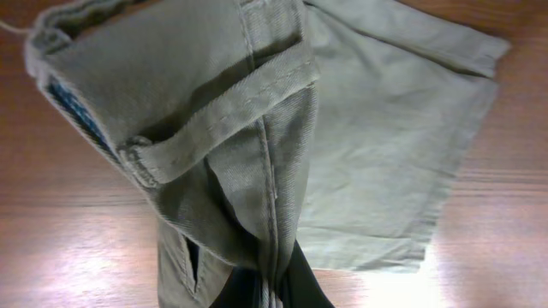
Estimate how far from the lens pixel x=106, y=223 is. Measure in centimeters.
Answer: 31.6 cm
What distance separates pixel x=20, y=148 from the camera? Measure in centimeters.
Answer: 28.5 cm
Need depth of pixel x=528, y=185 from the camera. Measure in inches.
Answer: 13.5 in
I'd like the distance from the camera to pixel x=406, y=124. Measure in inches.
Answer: 12.1 in
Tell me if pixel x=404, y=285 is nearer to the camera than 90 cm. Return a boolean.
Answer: true
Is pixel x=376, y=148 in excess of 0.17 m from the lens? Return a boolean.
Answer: true
